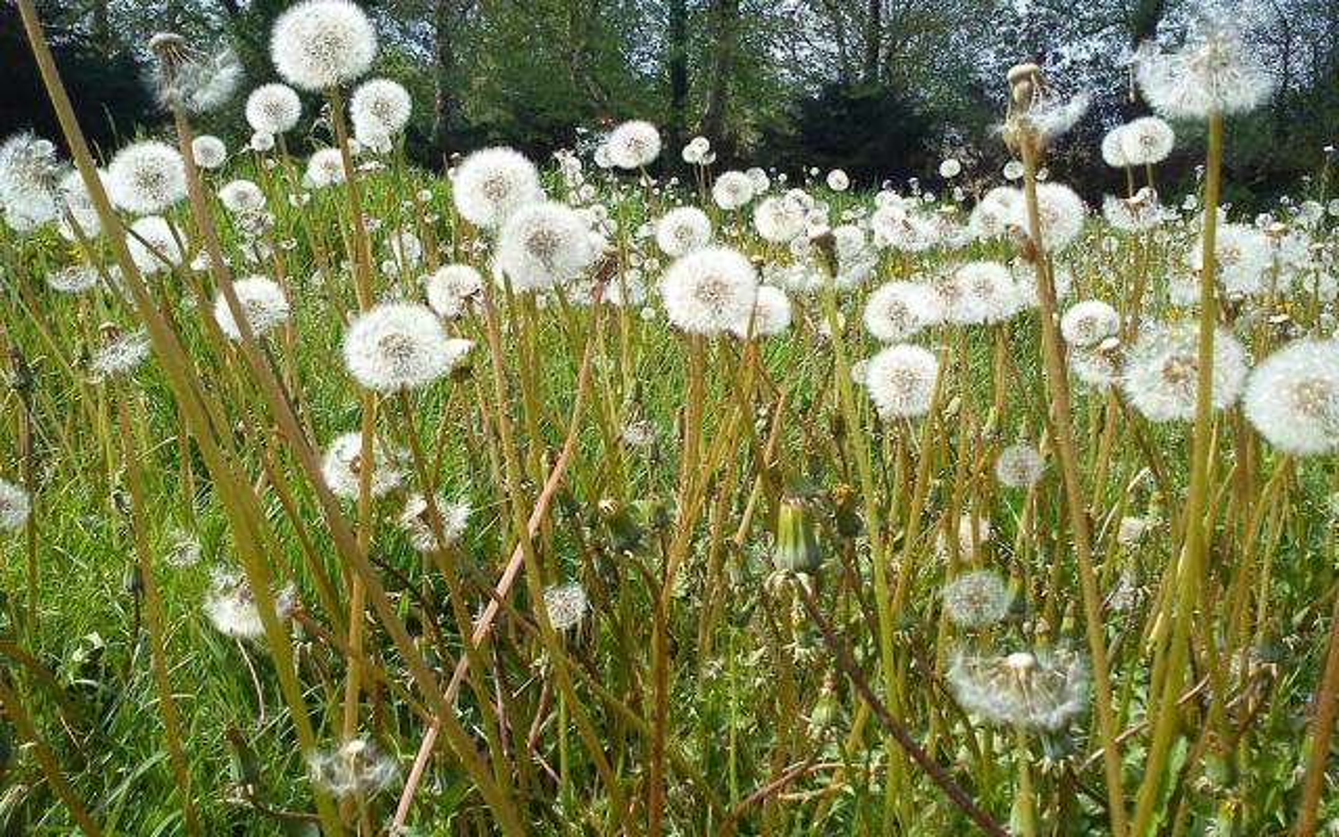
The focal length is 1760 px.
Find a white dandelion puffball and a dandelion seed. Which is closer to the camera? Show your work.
White dandelion puffball: at (398, 348), depth ≈ 64.9 cm
Dandelion seed: at (1022, 687), depth ≈ 52.4 cm
Comparison: 52.4 < 64.9
Closer to the camera: dandelion seed
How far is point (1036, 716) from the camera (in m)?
0.524
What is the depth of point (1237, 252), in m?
0.818
